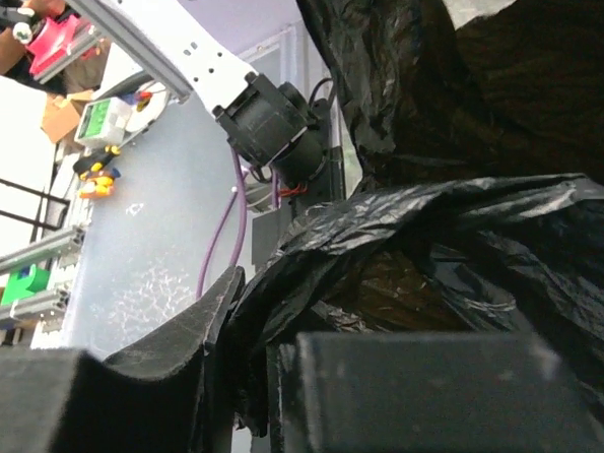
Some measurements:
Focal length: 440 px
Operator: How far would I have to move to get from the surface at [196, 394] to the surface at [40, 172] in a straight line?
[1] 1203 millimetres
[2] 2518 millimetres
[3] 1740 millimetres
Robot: 2
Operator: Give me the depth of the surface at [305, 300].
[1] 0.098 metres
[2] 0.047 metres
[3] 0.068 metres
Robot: 1
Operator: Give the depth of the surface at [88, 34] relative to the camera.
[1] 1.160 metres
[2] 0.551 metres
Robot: 1
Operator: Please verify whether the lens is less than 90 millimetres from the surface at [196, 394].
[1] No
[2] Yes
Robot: 2
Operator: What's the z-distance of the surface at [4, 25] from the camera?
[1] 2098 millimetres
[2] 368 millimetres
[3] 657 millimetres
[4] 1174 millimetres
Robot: 4
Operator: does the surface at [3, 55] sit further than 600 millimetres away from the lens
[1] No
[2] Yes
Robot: 2
